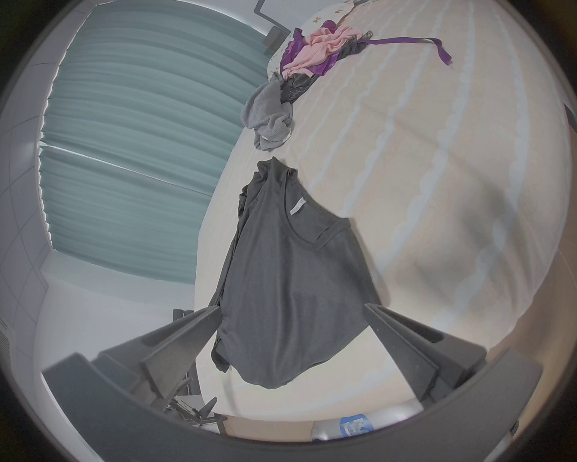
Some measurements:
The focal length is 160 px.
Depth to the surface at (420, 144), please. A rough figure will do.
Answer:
12 centimetres
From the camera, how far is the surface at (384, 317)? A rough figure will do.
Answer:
7 centimetres
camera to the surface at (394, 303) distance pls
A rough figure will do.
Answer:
11 centimetres
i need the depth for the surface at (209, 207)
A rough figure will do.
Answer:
126 centimetres
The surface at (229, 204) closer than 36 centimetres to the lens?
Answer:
no
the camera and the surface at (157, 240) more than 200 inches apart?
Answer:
no
